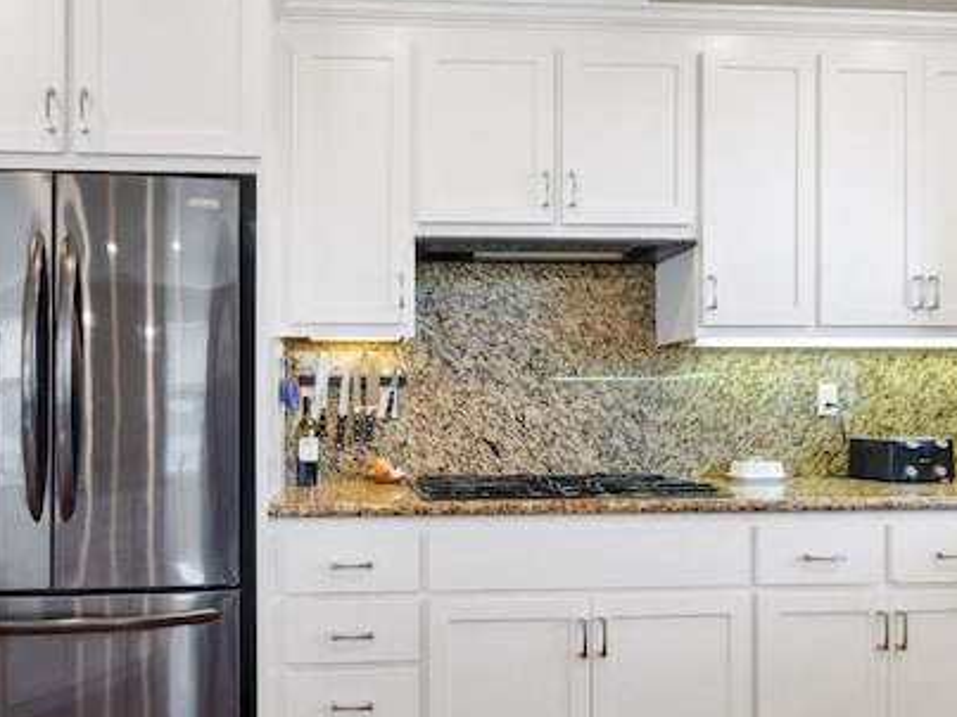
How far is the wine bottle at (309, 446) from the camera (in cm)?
275.4
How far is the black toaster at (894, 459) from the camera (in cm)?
274.8
